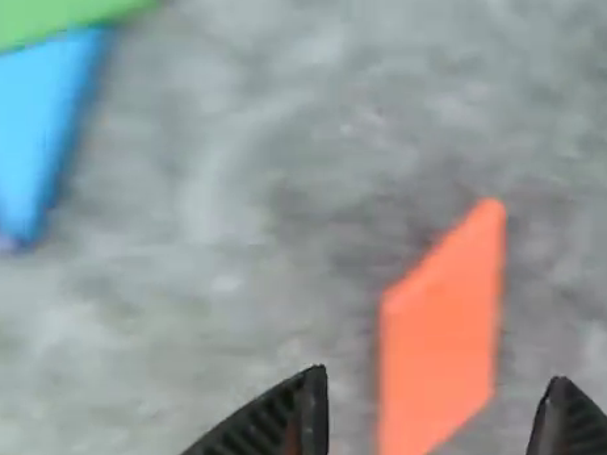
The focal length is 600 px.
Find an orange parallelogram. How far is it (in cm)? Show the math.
Location: (440, 338)
Edge pixels: (378, 337), (499, 346)
Size in pixels = √((499 − 378)² + (346 − 337)²) = 121 px
Real size ≈ 3.2 cm
Distance = focal length × real size / size in pixels = 600 × 3.2 / 121 = 15.9 cm
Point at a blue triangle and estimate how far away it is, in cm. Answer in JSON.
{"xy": [20, 111], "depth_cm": 12.2}
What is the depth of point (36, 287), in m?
0.139
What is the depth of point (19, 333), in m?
0.142
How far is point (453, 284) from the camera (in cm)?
14.1
